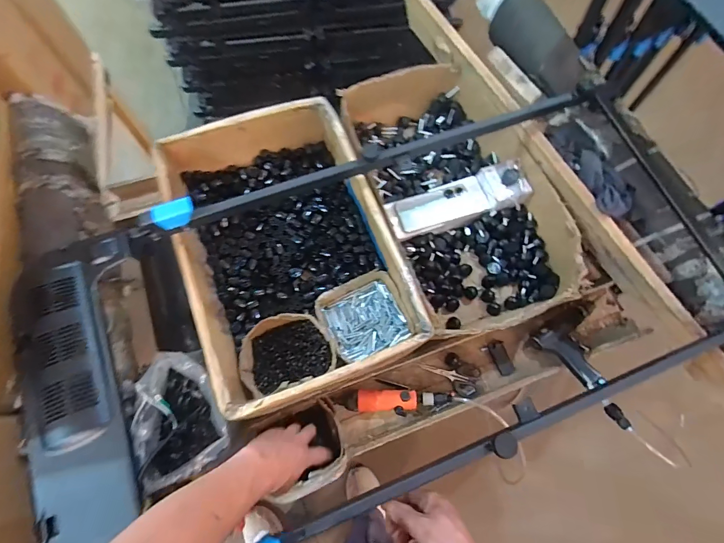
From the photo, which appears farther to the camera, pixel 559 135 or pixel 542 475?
pixel 542 475

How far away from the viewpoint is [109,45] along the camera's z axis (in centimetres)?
179.0

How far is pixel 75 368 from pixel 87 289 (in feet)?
0.37

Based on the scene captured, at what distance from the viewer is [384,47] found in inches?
62.09

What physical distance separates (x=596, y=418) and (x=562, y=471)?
0.27m

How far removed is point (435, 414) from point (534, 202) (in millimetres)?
493

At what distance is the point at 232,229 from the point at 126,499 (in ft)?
1.60

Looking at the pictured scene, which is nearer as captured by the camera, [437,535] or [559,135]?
[437,535]

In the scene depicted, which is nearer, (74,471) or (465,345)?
(74,471)

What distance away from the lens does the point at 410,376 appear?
0.77 meters

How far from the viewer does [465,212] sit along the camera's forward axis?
2.516 ft

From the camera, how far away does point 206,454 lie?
54.4 centimetres

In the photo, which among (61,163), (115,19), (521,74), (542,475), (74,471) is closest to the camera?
(74,471)

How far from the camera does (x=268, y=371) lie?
69.6cm

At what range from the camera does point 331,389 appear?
2.244 feet

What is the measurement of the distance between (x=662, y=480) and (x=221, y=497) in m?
1.26

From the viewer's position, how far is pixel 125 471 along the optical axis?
0.46m

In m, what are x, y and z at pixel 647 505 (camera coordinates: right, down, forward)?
(0.866, 0.711, 1.107)

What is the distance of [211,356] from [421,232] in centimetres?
45.9

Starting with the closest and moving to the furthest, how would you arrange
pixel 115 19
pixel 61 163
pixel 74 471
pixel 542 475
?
pixel 74 471 → pixel 61 163 → pixel 542 475 → pixel 115 19

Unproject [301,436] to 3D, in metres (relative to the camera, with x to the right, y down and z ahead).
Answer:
(-0.102, 0.280, 0.619)

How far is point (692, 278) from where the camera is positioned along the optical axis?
664mm

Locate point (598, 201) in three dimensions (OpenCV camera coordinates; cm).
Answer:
(43.6, -12.8, 67.2)
